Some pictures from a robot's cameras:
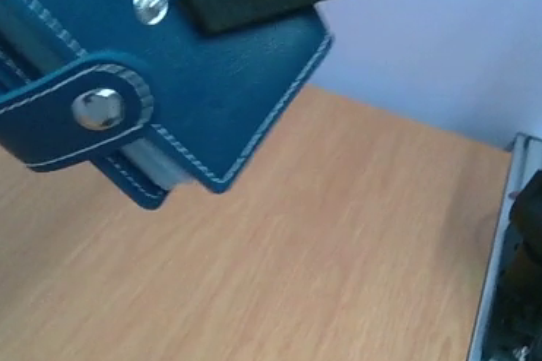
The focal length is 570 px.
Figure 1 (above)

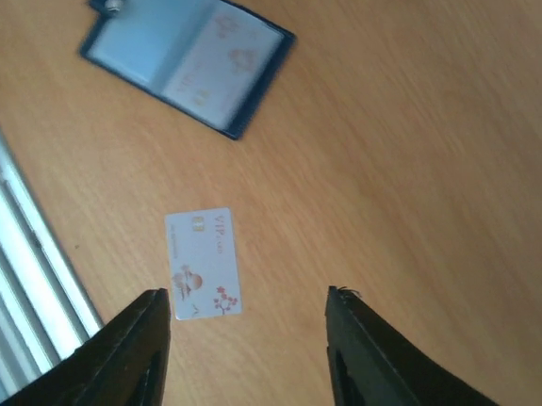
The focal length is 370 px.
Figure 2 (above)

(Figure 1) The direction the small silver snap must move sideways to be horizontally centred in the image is right.
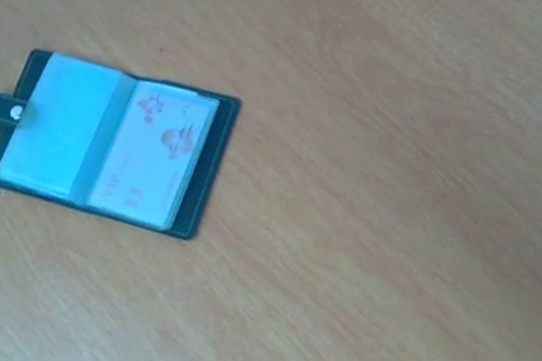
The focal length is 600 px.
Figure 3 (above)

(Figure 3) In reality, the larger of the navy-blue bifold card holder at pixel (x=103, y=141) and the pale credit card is the navy-blue bifold card holder.
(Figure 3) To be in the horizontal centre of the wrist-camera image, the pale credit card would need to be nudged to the right.
